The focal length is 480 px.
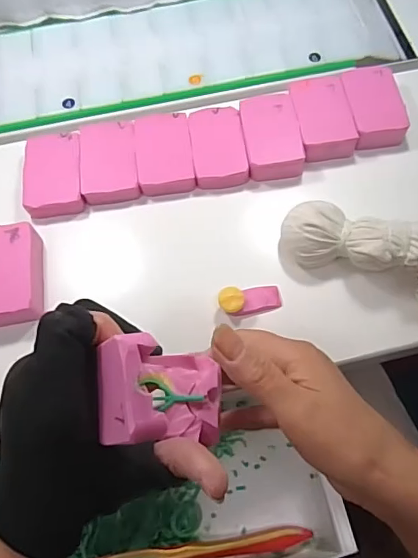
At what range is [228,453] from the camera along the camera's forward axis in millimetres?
423

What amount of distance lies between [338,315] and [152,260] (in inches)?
16.80

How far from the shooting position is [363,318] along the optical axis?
0.355m

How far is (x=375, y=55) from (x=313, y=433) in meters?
0.381

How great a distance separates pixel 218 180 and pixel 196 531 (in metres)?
0.291

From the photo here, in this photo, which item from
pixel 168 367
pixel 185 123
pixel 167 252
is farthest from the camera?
pixel 167 252

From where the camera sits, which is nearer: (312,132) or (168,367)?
(168,367)

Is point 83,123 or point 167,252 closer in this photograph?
point 83,123

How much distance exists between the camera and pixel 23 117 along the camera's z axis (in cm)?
43.3

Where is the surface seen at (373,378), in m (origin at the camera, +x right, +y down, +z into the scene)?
(0.179, 0.107, 0.516)

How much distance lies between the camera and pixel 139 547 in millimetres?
399

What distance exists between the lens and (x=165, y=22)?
0.468 metres

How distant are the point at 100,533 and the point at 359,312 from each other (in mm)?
279

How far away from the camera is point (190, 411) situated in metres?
0.249

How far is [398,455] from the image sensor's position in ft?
0.760

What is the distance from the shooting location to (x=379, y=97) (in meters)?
0.398

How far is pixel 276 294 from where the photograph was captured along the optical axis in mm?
358

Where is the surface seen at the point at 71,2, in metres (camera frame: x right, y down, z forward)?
(-0.133, -0.268, 0.465)

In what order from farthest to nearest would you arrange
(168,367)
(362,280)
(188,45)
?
(188,45)
(362,280)
(168,367)

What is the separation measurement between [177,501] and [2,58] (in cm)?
43.6

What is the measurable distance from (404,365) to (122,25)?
54.3cm

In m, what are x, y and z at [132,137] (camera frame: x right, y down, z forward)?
(-0.065, -0.120, 0.407)
